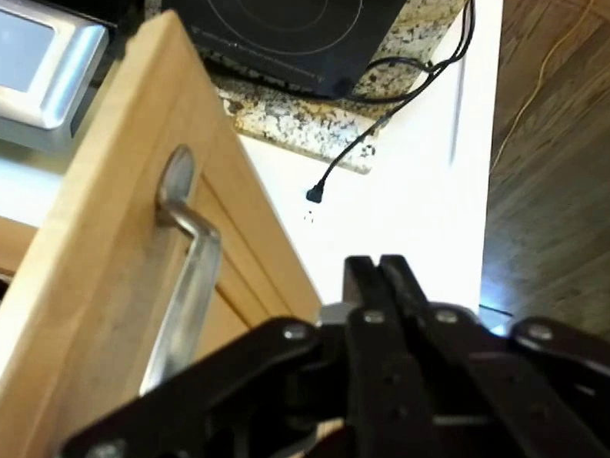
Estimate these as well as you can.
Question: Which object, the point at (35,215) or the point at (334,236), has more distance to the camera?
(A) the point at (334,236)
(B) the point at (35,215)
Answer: A

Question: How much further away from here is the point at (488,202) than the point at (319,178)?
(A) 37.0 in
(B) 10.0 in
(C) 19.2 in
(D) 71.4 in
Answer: D

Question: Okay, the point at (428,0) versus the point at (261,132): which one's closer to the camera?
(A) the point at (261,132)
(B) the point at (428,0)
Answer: B

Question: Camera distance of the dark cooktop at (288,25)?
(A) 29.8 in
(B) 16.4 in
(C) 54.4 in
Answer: A

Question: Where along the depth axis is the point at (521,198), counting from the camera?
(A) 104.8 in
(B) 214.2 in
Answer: A

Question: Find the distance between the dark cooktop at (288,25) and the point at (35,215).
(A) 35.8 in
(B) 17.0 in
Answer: B

